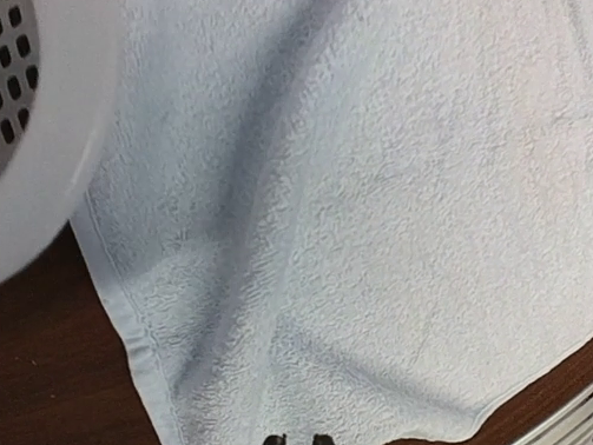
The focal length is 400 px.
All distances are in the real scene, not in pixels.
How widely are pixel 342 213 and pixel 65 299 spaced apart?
0.435 feet

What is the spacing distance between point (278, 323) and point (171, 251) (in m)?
0.059

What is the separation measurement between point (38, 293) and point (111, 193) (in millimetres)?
59

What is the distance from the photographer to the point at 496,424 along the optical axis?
0.234 metres

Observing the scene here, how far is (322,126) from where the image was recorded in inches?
6.76

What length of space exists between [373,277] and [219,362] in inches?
3.31

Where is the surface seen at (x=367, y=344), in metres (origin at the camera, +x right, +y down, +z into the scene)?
(0.036, 0.062, 0.194)

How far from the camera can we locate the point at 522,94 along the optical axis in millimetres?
196

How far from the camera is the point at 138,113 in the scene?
0.152 meters

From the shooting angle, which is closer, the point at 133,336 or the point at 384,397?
the point at 133,336

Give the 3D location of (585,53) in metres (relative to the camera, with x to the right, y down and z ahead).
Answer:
(0.197, -0.119, 0.207)

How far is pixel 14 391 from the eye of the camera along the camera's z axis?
0.153 metres

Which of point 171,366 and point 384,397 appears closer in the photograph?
point 171,366

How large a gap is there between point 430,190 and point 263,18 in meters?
0.113

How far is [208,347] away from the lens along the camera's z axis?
0.571ft

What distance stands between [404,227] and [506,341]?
0.112m

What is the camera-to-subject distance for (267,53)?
0.161 metres

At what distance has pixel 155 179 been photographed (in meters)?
0.158

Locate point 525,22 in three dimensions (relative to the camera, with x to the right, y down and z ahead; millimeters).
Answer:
(136, -122, 191)

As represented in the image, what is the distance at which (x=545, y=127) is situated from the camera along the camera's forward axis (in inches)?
8.02

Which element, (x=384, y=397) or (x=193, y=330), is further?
(x=384, y=397)
